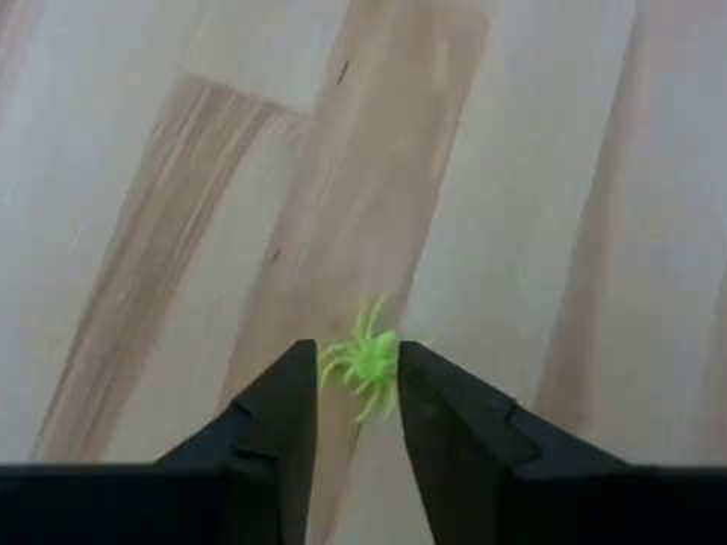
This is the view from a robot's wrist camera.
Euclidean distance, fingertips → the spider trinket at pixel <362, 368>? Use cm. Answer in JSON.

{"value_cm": 3.2}

